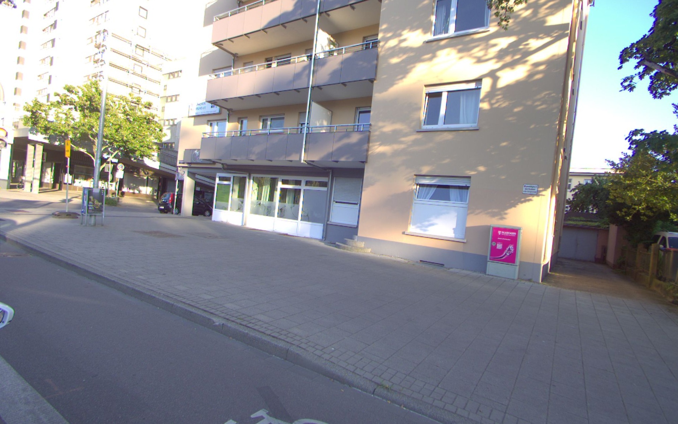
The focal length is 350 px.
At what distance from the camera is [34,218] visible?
12982 millimetres

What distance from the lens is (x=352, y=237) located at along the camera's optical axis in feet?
45.8

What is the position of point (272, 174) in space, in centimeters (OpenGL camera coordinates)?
(-330, 217, -1685)

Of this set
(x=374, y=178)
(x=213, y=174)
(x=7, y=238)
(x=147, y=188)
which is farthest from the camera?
(x=147, y=188)

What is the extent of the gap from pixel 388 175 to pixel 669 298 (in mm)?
8139

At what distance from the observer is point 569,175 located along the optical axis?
19511 millimetres

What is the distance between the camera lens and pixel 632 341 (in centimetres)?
519

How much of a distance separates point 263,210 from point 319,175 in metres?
3.72

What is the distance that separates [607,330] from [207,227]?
14202mm

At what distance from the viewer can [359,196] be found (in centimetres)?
1399

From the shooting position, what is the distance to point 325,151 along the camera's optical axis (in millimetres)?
12926

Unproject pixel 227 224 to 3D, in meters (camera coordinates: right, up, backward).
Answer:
(-5.90, -0.13, -18.27)

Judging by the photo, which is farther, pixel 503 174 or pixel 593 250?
pixel 593 250

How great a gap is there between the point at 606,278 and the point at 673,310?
6150mm

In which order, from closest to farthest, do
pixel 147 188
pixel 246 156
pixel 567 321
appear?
pixel 567 321 < pixel 246 156 < pixel 147 188

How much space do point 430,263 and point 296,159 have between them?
6.46 m

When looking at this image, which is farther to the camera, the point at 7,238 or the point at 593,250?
the point at 593,250

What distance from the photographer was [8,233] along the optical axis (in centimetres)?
879

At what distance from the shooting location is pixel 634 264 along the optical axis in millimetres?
14807

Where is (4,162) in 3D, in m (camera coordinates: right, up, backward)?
(-30.13, 5.10, -31.20)

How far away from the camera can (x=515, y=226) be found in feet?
31.0

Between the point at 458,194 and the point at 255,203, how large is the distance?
34.2ft

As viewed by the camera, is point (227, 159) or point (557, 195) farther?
point (227, 159)
